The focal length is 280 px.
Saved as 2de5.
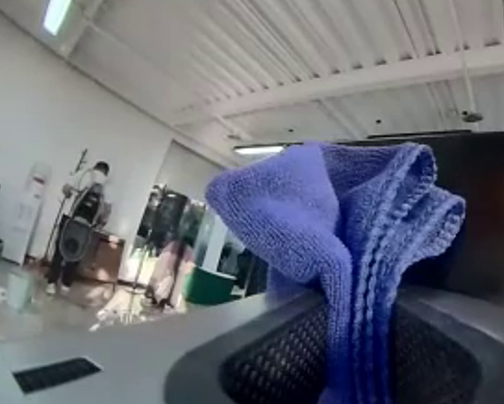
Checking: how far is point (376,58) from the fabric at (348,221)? 2.55 meters
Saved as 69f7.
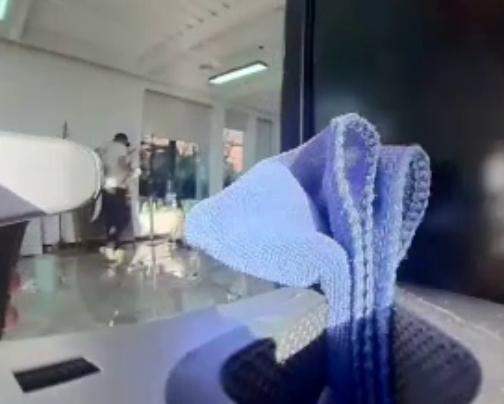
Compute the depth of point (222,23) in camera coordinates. 3.20 meters
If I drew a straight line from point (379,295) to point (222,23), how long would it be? 3.86 meters
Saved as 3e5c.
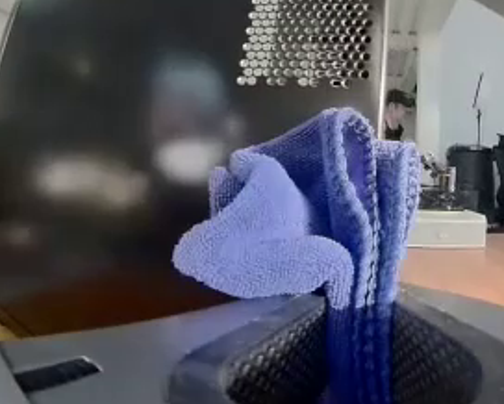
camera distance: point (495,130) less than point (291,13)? no
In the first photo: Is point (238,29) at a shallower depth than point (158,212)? yes
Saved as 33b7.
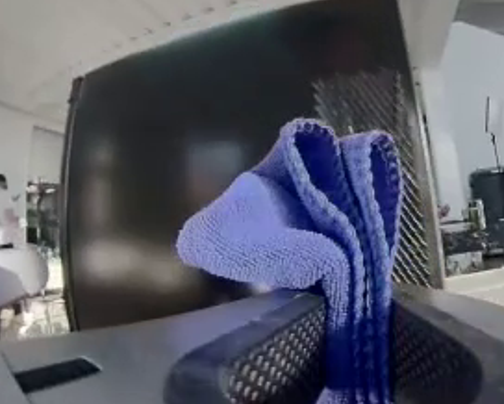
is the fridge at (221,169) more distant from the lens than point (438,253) yes
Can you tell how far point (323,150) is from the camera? 0.09 meters
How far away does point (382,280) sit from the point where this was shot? 0.09 meters
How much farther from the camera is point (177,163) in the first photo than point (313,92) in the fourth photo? 5.17 meters
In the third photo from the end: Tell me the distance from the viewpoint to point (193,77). 4.83 meters
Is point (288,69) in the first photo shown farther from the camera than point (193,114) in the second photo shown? no
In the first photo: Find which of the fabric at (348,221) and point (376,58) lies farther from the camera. point (376,58)
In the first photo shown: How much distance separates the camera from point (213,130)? 4.75 meters
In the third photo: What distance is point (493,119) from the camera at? 2.51 meters
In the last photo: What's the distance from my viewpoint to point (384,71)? 0.16 meters
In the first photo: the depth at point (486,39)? 1.33 meters
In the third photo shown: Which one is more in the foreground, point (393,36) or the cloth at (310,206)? the cloth at (310,206)
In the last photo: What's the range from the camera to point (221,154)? 0.21 meters
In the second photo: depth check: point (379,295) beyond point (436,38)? no
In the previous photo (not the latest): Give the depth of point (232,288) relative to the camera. 0.10 meters
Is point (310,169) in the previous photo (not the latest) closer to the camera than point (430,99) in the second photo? yes
